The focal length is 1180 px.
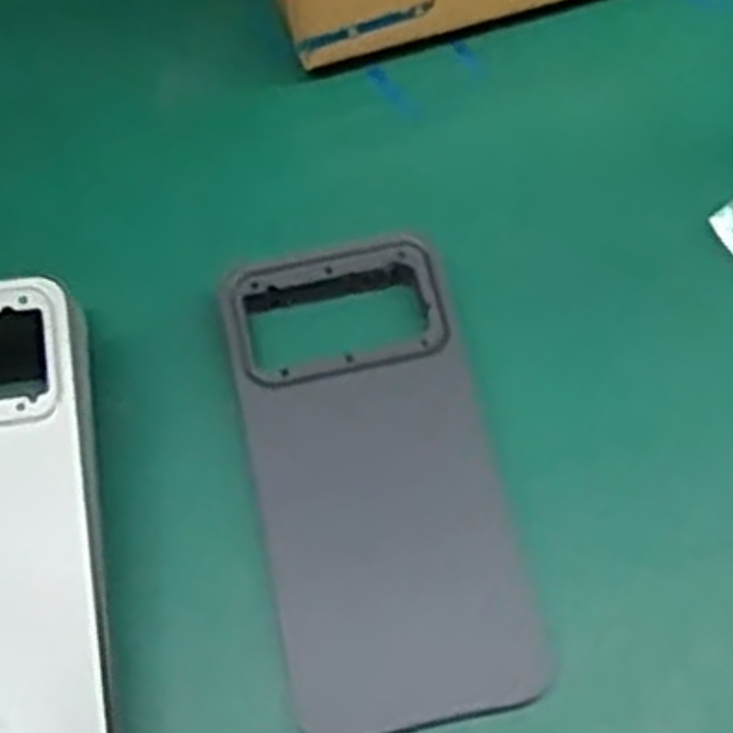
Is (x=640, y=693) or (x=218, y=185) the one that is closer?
(x=640, y=693)

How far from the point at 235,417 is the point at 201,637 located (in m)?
0.071

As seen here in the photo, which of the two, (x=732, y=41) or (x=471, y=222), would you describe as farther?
(x=732, y=41)

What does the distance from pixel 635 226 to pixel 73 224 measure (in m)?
0.192

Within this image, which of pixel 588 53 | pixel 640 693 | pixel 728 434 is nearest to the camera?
pixel 640 693

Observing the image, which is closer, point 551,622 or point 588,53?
point 551,622

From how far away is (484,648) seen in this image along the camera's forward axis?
34.9cm

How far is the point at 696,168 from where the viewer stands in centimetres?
41.6

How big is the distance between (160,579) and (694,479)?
17.3 cm

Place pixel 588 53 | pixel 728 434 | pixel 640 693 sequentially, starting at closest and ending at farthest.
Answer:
pixel 640 693 → pixel 728 434 → pixel 588 53

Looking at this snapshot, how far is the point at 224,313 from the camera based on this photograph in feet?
1.280

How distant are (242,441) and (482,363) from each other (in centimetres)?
8.1

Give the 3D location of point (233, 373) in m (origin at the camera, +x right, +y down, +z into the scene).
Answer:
(-0.043, 0.002, 0.380)

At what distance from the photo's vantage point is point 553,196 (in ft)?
1.360

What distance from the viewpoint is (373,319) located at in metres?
0.391

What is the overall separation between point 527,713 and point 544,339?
0.400 ft

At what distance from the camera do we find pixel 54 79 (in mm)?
447

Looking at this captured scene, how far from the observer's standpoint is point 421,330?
0.387 meters

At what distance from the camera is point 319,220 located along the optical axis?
0.413 meters

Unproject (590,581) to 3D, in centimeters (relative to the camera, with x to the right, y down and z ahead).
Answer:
(7.0, 6.7, 35.9)

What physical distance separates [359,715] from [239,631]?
0.147 ft

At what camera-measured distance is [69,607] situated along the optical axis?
324 millimetres

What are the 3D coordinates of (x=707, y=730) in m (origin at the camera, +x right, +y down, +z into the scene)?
(0.101, 0.107, 0.337)
